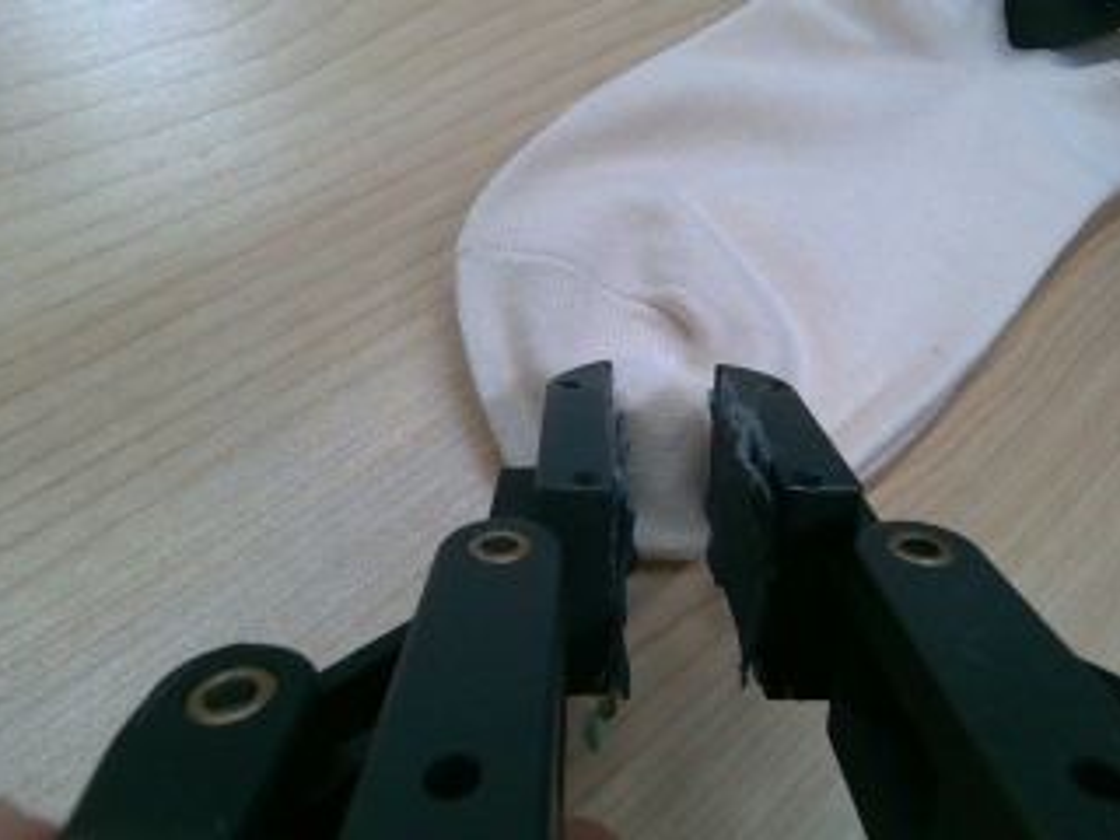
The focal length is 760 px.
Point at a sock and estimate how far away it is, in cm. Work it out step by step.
Position in the image: (824, 211)
Edges: (627, 71), (958, 382)
Size in pixels = √((958 − 627)² + (382 − 71)²) = 454 px
True size ≈ 8.2 cm
Depth = focal length × true size ÷ size in pixels = 760 × 8.2 ÷ 454 = 13.7 cm
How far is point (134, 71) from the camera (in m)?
0.132
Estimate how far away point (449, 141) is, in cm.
14.0
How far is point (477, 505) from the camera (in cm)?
10.8
